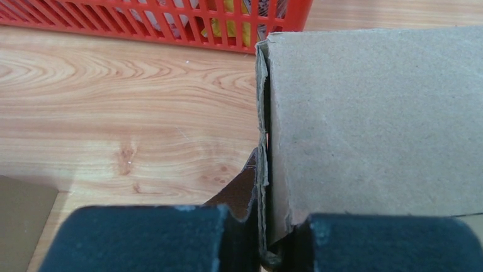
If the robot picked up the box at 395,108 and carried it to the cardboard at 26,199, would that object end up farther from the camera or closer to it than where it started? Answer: farther
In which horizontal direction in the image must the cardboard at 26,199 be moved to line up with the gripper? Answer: right
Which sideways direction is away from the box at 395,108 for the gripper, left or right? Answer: left
